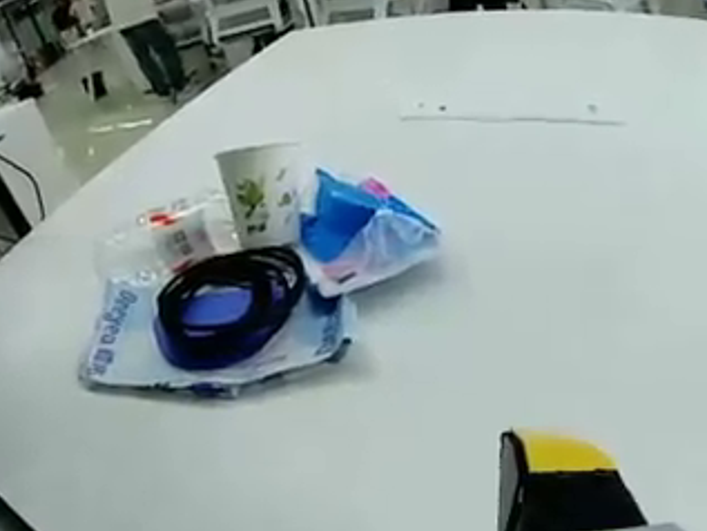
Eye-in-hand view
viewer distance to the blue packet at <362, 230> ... 0.314 metres
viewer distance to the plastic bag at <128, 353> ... 0.328 metres
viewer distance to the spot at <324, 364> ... 0.302 metres
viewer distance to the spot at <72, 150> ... 3.176 metres
